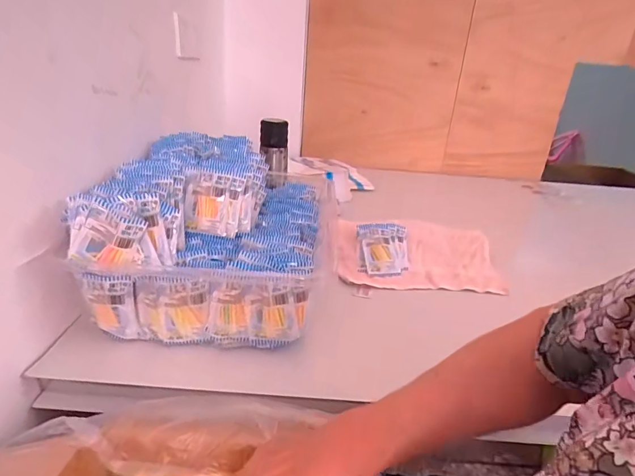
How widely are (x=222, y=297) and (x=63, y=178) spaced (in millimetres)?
753

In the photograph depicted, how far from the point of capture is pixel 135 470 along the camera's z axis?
0.370 meters

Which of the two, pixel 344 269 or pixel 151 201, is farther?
pixel 344 269

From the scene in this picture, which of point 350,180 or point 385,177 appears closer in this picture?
point 350,180

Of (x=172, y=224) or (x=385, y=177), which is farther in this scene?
(x=385, y=177)

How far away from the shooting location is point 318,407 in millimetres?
451

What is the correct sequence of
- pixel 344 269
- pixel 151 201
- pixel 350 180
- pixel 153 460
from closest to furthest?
pixel 153 460 → pixel 151 201 → pixel 344 269 → pixel 350 180

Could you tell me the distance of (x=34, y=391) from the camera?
0.489 meters

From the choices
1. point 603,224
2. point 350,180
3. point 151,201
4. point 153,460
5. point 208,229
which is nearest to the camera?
point 153,460

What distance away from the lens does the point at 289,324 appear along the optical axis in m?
0.497

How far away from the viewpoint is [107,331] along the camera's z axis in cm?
51.5

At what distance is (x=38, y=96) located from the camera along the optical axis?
0.886m

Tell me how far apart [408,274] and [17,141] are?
0.928 m

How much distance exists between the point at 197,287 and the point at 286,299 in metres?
0.110

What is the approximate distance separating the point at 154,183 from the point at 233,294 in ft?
0.647

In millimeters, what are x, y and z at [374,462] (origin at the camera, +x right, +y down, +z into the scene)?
(42, 165, 293)

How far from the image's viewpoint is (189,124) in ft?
4.772

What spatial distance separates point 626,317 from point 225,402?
1.224ft

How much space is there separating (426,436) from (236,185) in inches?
17.00

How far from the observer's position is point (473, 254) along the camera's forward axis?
834 millimetres

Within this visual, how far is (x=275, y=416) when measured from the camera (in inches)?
16.09

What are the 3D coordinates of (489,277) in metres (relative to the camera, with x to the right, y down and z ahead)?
(0.322, 0.075, 0.748)

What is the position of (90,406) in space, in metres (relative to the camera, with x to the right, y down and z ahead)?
(-0.279, 0.208, 0.493)
